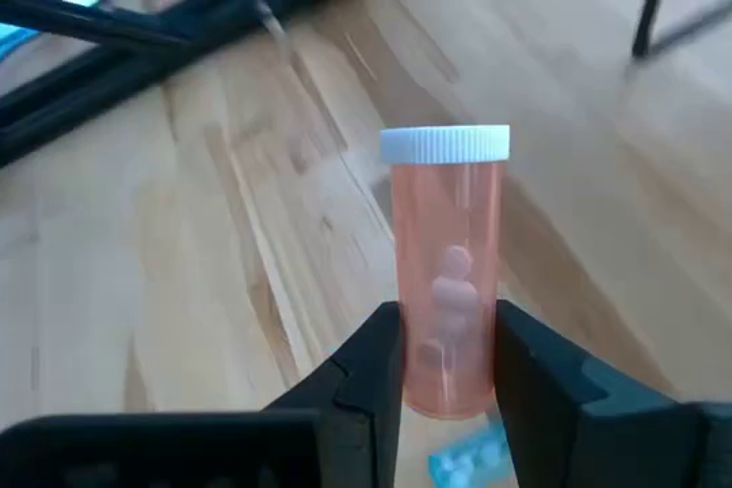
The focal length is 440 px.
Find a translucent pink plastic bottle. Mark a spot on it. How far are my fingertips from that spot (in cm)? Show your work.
Where the fingertips would meet: pixel (450, 318), depth ≈ 10.9 cm
Translucent pink plastic bottle: pixel (448, 160), depth ≈ 8.5 cm
Ahead = object depth - fingertip depth = 8.5 - 10.9 = -2.4 cm
Right of the fingertips ≈ -0.3 cm
Down from the fingertips ≈ -3.5 cm
Straight-line distance = √(ahead² + right² + down²) = √((-2.4)² + (-0.3)² + (-3.5)²) = 4.3 cm
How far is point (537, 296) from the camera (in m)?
0.249
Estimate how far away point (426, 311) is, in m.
0.093
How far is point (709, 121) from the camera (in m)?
0.269
